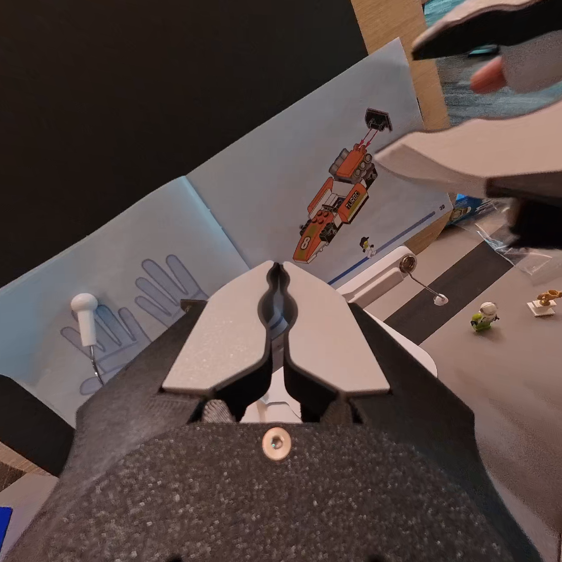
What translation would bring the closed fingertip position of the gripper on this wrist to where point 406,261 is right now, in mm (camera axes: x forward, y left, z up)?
(7, -81, 3)

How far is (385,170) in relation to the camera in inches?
5.67

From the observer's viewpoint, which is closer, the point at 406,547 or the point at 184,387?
the point at 406,547

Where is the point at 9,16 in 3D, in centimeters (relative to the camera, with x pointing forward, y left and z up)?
(9.0, 10.4, 10.1)

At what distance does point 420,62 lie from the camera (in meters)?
0.137

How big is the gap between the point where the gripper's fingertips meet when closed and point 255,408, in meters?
0.230

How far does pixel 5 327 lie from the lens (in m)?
0.115

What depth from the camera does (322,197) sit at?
138 millimetres

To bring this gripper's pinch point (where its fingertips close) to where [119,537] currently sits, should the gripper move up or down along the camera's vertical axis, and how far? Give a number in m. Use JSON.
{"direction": "down", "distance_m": 0.050}

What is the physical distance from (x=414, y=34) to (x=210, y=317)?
0.616ft

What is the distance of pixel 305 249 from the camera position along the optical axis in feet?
0.469

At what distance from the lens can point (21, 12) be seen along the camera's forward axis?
0.091 m

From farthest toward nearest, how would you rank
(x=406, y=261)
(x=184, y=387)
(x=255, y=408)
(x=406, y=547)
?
1. (x=255, y=408)
2. (x=406, y=261)
3. (x=184, y=387)
4. (x=406, y=547)

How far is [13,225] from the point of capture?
0.106 m

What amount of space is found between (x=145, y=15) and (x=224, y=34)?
0.033 m

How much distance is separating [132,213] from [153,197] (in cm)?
1.3

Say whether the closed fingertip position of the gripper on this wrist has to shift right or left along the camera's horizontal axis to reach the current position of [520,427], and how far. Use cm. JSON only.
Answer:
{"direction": "right", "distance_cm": 21.2}

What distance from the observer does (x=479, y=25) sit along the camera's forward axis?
9.7cm

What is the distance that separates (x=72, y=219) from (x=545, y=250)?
0.452 metres

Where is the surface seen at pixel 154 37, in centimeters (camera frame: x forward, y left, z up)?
(10.3, 5.5, 10.6)

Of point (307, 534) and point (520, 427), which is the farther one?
point (520, 427)

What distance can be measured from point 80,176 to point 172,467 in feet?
0.413

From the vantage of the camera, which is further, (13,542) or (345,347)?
(13,542)

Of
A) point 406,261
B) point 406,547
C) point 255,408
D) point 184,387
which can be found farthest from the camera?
point 255,408

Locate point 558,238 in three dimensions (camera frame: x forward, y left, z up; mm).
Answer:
(95, -112, 17)

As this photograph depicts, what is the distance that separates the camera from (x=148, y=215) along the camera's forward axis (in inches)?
4.62
